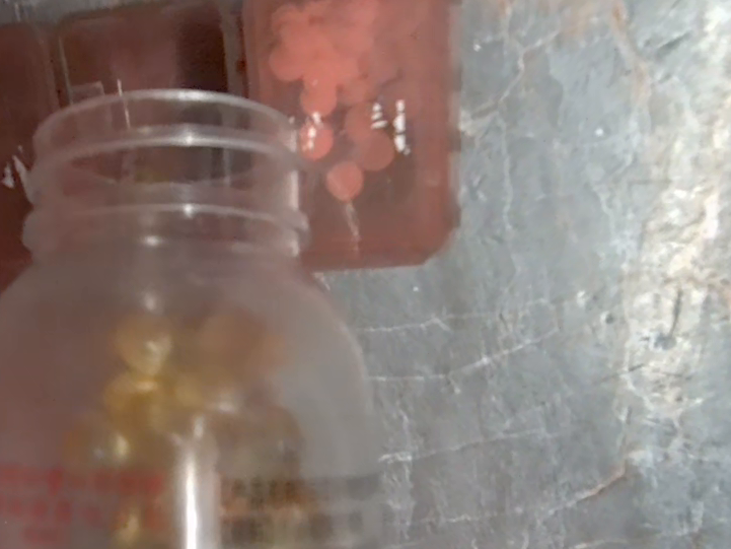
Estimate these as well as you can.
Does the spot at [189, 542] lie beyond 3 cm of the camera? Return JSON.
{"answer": true}
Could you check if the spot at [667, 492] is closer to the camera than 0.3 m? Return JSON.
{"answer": true}
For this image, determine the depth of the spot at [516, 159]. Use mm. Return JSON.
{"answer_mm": 127}
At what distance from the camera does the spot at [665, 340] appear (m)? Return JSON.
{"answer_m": 0.14}
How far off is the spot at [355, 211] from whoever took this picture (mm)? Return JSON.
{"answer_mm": 105}
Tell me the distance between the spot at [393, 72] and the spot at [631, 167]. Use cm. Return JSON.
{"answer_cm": 5}
